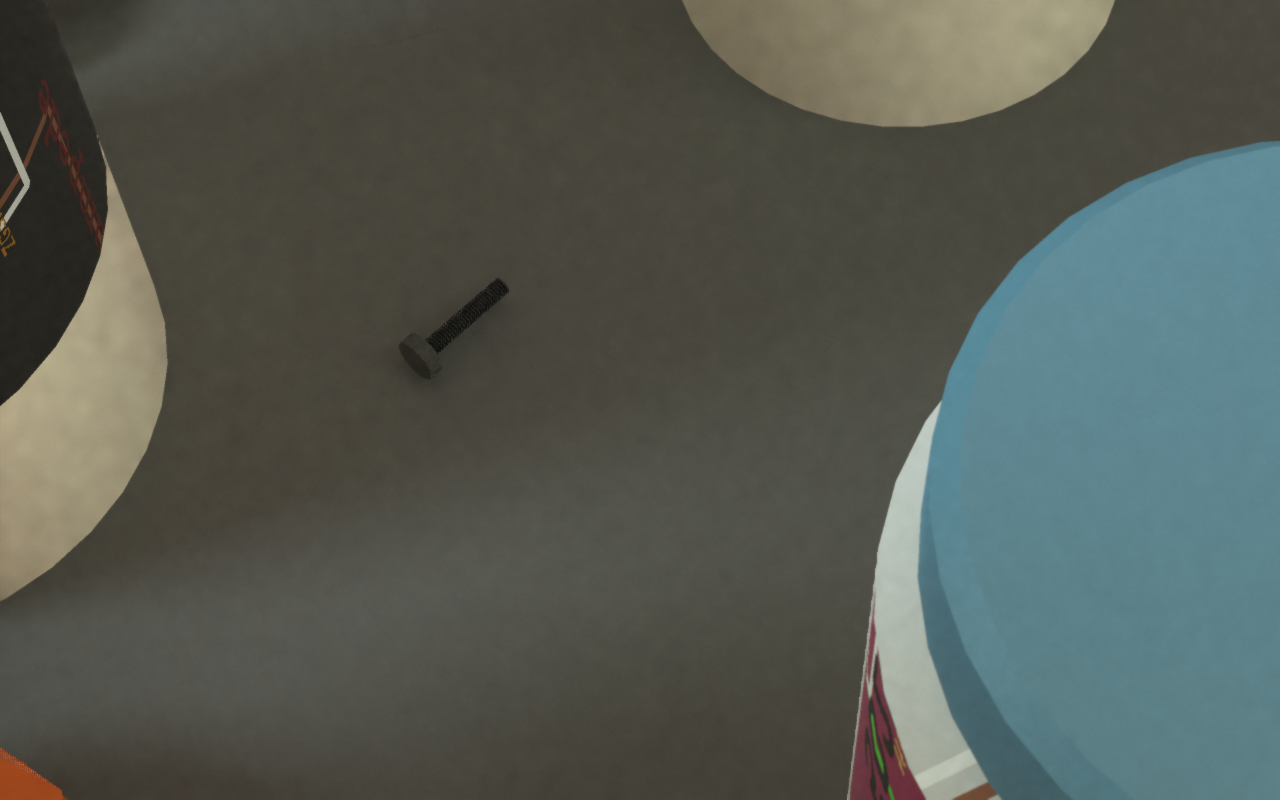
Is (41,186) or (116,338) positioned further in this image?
(116,338)

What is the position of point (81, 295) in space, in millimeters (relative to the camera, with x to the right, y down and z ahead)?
(-75, -14, 306)

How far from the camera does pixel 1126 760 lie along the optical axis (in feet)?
0.485

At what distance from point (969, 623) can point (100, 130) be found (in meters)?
0.253

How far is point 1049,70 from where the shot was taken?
0.369 meters

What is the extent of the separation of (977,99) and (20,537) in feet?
0.535

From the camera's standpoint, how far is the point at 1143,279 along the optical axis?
6.59 inches

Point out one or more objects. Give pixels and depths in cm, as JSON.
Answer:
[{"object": "bolt", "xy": [430, 347], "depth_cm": 34.1}]

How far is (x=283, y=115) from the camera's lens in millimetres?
374

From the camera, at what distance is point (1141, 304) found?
0.546ft

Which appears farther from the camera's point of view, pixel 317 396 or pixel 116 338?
pixel 317 396

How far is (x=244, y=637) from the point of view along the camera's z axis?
325 mm

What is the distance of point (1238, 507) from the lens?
157 millimetres

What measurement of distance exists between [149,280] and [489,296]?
0.170 ft

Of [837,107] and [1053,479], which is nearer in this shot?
[1053,479]

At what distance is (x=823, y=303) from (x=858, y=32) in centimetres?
4.2

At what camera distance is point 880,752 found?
180 mm

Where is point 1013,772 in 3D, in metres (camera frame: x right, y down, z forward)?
(0.026, 0.025, 0.155)
